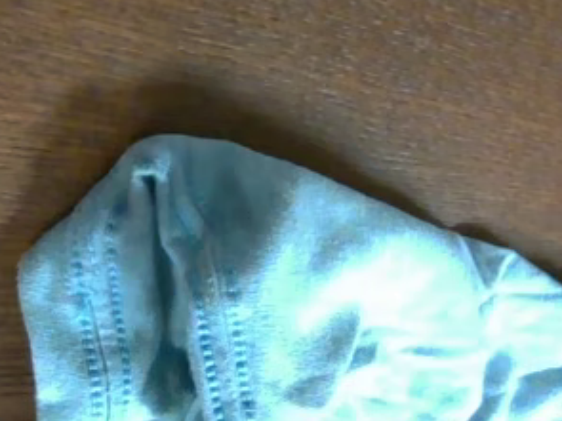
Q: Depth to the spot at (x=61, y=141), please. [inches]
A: approx. 5.1 in
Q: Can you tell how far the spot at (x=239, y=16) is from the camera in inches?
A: approx. 5.6 in
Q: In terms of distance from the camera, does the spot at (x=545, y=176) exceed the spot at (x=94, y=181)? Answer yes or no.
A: yes
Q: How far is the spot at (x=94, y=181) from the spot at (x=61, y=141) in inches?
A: approx. 0.5 in
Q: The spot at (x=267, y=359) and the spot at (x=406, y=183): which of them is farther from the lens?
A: the spot at (x=406, y=183)
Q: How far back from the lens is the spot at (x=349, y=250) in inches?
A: approx. 5.7 in
